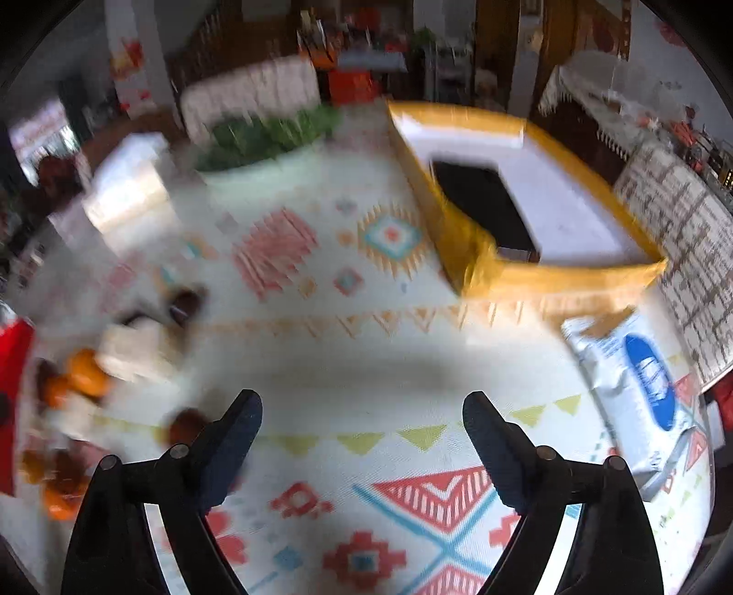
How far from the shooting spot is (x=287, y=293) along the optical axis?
0.179m

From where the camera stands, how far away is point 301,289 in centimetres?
18.1

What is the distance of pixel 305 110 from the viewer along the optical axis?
24.4cm

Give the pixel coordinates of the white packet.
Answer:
(642,393)

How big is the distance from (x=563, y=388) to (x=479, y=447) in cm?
8.7

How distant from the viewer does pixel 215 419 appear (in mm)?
133

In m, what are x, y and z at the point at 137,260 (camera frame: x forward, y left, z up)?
(0.214, 0.228, 0.056)

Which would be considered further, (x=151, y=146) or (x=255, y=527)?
(x=151, y=146)

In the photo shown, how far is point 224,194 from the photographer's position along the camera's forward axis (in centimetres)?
26.3

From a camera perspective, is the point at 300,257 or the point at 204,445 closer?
the point at 204,445

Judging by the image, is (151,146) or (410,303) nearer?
(410,303)

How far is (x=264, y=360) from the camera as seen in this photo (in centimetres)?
15.3

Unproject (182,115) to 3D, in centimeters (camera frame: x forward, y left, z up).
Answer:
(54.6, 53.4, 59.8)

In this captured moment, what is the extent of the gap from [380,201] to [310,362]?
0.157 meters

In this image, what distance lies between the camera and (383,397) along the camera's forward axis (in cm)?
13.9

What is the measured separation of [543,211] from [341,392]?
25.3 cm

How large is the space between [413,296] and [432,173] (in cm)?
14.3

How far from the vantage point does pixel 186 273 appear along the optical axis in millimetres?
197
